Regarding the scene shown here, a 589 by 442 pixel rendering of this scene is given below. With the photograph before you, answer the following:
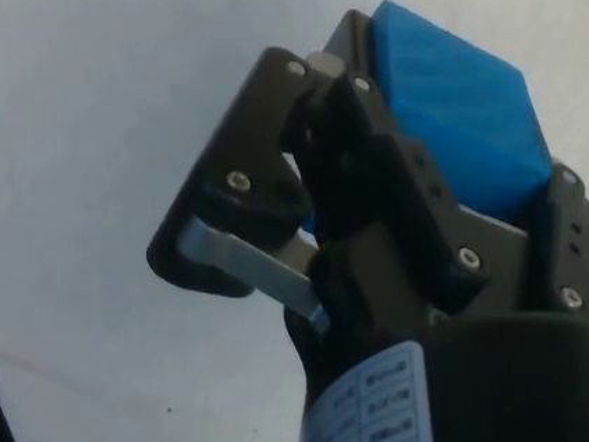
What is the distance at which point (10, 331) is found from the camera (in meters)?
0.577

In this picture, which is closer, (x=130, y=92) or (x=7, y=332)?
(x=130, y=92)

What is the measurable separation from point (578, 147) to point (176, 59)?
0.219 meters

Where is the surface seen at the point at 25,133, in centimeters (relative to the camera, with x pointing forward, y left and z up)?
(47.4, 14.8, 4.8)

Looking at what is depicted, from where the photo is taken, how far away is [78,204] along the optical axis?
1.654 feet

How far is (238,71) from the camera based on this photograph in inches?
17.28

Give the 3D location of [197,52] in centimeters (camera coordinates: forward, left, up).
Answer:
(43.4, 5.0, 8.6)

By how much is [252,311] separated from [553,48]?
0.826ft

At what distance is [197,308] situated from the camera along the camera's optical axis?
0.553m

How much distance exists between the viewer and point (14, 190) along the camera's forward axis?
50.0 cm

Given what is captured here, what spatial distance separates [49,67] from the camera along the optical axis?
1.465 ft

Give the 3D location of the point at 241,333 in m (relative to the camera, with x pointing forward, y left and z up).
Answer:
(0.565, 0.035, -0.075)

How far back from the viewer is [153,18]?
16.69 inches

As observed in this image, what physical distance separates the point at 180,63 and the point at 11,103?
0.097 meters

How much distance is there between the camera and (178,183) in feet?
1.601

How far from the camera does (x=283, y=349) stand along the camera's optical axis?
0.572 meters

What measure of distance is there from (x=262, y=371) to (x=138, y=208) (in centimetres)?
15.6

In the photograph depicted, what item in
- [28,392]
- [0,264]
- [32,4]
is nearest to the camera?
[32,4]

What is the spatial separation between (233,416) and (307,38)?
1.014ft

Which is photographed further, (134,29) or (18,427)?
(18,427)

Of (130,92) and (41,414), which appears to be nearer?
(130,92)

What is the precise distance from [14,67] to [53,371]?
241 mm

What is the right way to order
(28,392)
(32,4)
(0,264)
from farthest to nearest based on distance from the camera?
1. (28,392)
2. (0,264)
3. (32,4)
